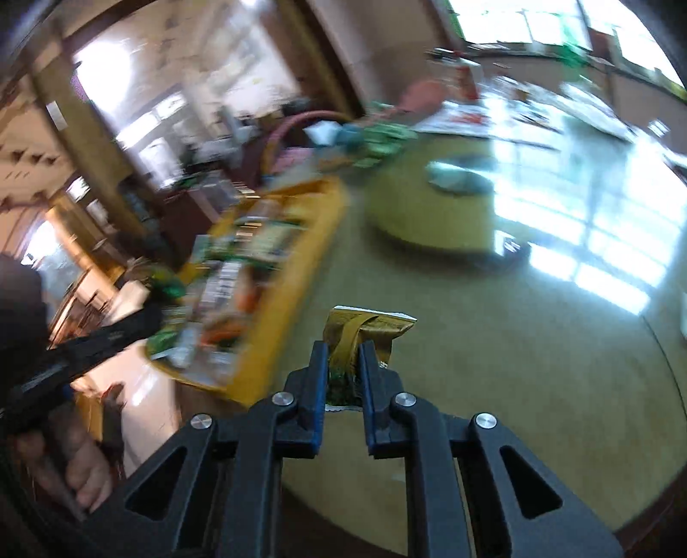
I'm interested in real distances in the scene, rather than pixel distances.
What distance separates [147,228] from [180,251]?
213 mm

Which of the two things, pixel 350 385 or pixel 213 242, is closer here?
pixel 350 385

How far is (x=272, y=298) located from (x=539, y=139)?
49.1 cm

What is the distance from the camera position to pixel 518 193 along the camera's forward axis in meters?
0.263

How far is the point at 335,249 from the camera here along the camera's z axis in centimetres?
33.6

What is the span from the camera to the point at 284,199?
0.387 meters

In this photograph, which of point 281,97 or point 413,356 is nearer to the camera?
point 413,356

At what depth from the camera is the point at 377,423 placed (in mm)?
71

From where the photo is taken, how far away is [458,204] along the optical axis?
290mm

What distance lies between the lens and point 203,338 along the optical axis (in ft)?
0.799

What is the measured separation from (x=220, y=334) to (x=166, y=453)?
0.673ft

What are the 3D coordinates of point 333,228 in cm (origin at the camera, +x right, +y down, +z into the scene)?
(-1.0, -7.5, 35.9)

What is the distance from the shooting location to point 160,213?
3.397 ft

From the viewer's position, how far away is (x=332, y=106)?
1405 millimetres

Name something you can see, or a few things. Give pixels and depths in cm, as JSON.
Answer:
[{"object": "round table", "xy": [493, 386], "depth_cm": 16.7}, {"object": "gold-and-green snack packet", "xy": [369, 328], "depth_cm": 11.8}, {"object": "raised round turntable", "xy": [433, 210], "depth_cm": 30.1}]

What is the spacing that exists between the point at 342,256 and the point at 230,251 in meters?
0.152

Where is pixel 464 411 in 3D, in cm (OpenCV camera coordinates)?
(9.2, 9.5, 16.5)

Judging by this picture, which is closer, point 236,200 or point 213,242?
point 213,242
